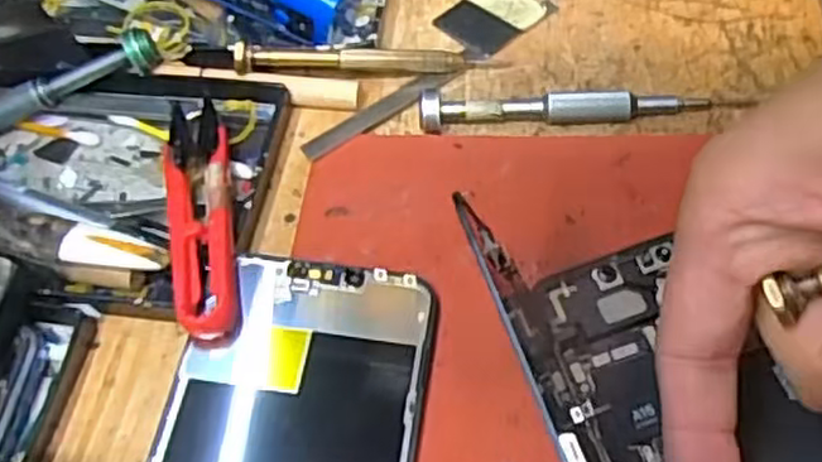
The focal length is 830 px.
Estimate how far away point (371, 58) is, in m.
0.338
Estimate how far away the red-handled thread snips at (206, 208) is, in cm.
29.1
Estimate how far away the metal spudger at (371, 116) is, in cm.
33.5
